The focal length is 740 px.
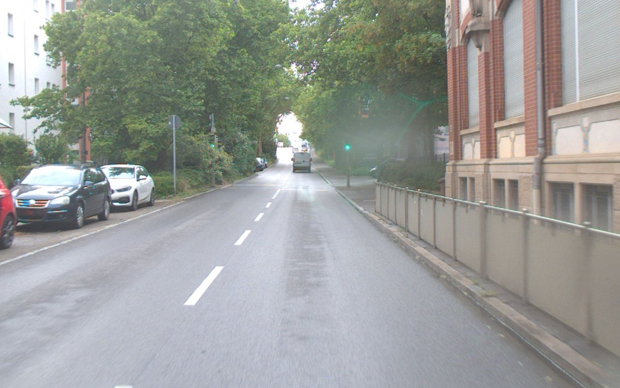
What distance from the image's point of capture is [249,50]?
5716 cm

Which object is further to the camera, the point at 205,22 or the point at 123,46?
the point at 205,22

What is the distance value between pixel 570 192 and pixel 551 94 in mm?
1874

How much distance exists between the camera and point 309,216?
70.0 feet

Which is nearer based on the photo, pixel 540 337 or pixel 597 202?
pixel 540 337

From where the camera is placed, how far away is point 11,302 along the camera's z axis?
8.38 m

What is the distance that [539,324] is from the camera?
6.69 metres

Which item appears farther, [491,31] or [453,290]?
[491,31]

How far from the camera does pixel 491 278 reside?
9.25 metres

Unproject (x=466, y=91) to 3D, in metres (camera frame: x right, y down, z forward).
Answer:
(4.50, -2.80, 21.13)

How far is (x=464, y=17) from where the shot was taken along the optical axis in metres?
20.7

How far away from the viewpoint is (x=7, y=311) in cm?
777

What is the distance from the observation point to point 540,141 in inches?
546

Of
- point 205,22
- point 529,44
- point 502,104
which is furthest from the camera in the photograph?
point 205,22

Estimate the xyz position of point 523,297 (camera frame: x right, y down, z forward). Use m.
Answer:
(2.27, 1.04, 7.86)

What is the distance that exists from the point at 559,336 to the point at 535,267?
139 centimetres

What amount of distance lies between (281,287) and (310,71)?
36.1 meters

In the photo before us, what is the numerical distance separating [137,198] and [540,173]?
1450 centimetres

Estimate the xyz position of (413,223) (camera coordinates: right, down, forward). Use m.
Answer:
(2.19, 0.59, 15.63)

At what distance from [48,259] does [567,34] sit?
32.1 feet

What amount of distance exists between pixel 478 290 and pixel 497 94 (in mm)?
9779

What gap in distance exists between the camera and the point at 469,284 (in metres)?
9.03

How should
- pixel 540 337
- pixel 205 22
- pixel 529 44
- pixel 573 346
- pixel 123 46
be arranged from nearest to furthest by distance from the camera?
pixel 573 346 < pixel 540 337 < pixel 529 44 < pixel 123 46 < pixel 205 22
